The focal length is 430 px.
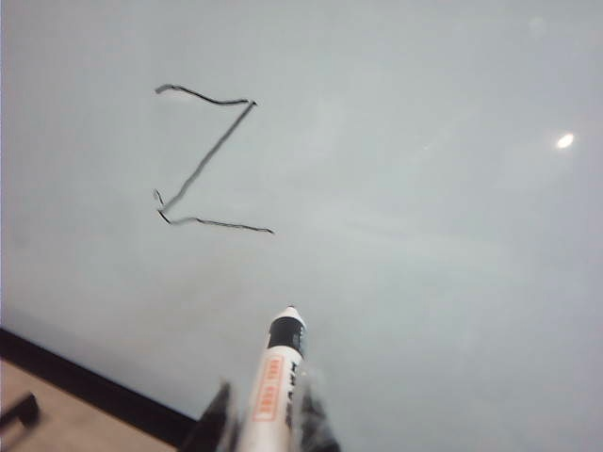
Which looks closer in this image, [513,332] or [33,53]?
[513,332]

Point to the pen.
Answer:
(274, 381)

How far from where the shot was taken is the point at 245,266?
1.229 feet

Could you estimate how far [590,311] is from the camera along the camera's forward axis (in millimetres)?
265

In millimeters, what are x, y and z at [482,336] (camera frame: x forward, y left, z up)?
(299, -122, -78)

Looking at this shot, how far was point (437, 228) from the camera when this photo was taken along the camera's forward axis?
28.8cm

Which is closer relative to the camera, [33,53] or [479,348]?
[479,348]

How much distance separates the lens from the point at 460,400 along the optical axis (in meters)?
0.325

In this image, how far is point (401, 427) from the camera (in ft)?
1.174

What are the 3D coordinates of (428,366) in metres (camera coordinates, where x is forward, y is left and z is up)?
(0.327, -0.092, -0.108)

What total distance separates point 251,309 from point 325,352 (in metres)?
0.077

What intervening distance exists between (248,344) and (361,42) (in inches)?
10.93

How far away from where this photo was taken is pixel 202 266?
39.8cm

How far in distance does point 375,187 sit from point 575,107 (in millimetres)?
125

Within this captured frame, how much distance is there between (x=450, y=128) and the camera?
272mm

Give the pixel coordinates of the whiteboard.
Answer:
[424, 236]

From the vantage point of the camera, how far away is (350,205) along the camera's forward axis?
12.26 inches

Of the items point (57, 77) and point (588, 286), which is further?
point (57, 77)

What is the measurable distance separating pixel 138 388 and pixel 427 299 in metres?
0.374
